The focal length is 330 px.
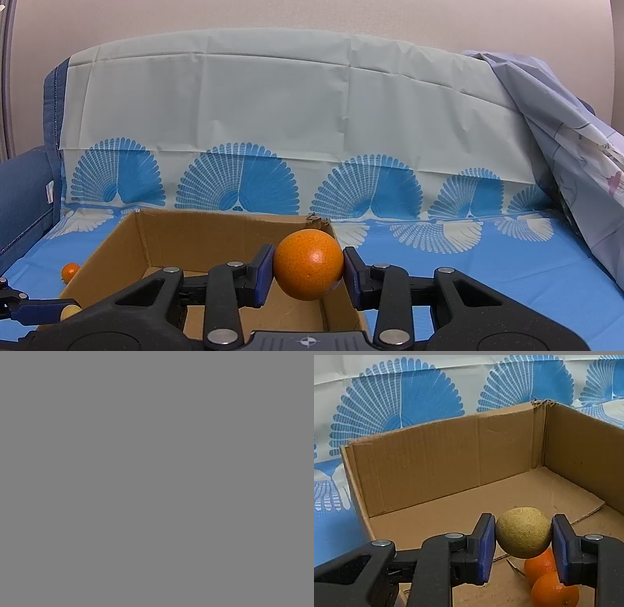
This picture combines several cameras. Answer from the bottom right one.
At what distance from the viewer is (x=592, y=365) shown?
0.798 m

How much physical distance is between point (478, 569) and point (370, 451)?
29.4cm

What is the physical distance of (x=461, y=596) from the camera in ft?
0.988

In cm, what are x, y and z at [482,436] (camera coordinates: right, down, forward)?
(1.7, -5.7, 42.9)

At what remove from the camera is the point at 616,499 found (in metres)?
0.383

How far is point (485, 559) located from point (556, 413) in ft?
1.200

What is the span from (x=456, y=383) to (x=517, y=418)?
25.9 centimetres

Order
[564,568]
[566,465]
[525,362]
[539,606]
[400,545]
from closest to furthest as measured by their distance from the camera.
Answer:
1. [564,568]
2. [539,606]
3. [400,545]
4. [566,465]
5. [525,362]

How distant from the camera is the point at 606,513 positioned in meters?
0.384

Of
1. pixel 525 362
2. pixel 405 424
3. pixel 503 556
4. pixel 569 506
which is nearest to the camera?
pixel 503 556

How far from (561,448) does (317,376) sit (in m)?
0.429

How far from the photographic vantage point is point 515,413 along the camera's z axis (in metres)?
0.432

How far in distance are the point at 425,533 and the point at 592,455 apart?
228mm

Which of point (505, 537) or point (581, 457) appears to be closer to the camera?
point (505, 537)

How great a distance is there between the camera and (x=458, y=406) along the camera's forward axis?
0.669 m

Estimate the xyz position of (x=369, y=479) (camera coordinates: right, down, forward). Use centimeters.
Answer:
(-11.9, 0.1, 38.4)

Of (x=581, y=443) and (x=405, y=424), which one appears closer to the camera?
(x=581, y=443)

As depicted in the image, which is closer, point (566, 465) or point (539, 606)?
point (539, 606)

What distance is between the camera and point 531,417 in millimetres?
447

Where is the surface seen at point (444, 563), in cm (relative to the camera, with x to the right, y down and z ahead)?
(-0.7, 2.3, 9.1)

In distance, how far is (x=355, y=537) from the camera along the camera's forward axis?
42.0 centimetres

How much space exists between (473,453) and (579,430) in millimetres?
141

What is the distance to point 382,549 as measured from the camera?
3.86 inches
